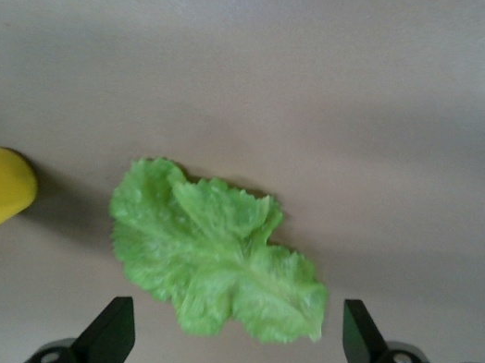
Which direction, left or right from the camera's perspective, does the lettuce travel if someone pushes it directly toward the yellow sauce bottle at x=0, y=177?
left
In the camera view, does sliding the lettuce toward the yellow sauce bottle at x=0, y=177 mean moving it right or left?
left
